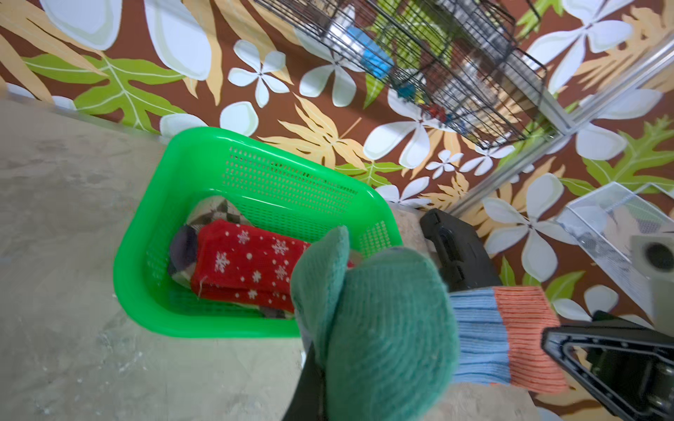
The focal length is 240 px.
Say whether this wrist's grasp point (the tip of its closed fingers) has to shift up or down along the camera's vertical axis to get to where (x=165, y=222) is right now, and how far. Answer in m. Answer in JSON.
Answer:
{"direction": "up", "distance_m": 0.035}

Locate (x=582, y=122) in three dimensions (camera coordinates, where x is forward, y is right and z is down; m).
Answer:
(0.581, 0.611, -0.196)

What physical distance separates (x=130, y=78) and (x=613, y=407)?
0.620 m

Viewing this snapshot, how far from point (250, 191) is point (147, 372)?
25.6 centimetres

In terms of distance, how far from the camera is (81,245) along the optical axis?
26.6 cm

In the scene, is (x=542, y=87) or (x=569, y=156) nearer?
(x=542, y=87)

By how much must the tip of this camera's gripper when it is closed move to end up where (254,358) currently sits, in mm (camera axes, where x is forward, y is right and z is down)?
(197, -99, 125)

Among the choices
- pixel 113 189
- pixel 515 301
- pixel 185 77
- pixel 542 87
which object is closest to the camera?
pixel 515 301

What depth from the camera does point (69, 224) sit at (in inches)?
10.66

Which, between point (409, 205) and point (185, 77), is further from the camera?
point (409, 205)

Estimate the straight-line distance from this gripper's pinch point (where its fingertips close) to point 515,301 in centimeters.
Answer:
19.0

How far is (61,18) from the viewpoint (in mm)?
294

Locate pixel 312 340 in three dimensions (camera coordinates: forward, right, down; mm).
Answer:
(78, -7, 41)

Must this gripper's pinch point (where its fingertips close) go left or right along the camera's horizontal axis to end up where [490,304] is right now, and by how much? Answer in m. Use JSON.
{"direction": "right", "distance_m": 0.133}

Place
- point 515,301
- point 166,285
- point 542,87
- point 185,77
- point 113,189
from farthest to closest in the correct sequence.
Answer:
point 542,87 > point 185,77 > point 113,189 > point 166,285 > point 515,301

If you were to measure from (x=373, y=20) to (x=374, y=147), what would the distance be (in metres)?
0.242

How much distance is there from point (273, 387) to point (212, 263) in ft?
0.522

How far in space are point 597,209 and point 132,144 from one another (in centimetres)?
87.0

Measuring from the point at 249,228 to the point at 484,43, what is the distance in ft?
1.509

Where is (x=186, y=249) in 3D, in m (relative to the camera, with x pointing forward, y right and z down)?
(0.284, -0.178, 0.048)

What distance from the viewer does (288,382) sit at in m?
0.297

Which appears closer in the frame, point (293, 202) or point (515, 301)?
point (515, 301)

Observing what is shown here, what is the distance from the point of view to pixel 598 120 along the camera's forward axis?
0.568 m

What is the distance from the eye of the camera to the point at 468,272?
0.559 metres

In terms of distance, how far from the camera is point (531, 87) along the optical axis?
0.464 metres

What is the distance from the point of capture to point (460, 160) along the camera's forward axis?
2.123 feet

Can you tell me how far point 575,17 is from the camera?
41.0 cm
